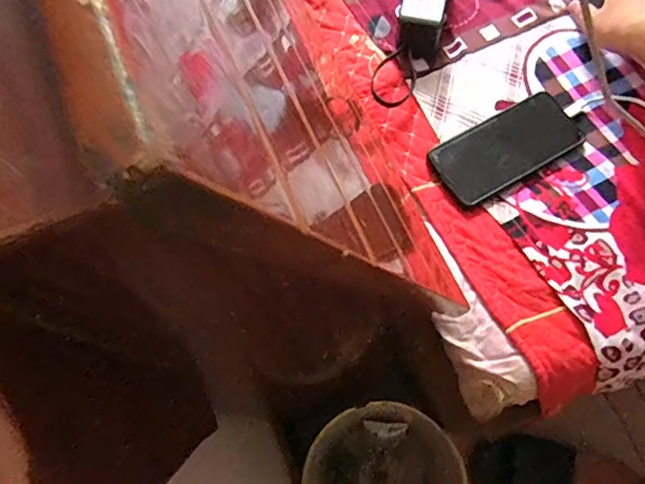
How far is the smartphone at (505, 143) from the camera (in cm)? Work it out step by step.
Edge pixels: (444, 188), (573, 117)
Physical size across the line of sight ~ 15.5 cm
Size in pixels = sqrt((573 - 444)**2 + (188 - 117)**2) = 147 px
Focal length ~ 530 px
Distance = focal length * physical size / size in pixels = 530 * 15.5 / 147 = 55.9 cm
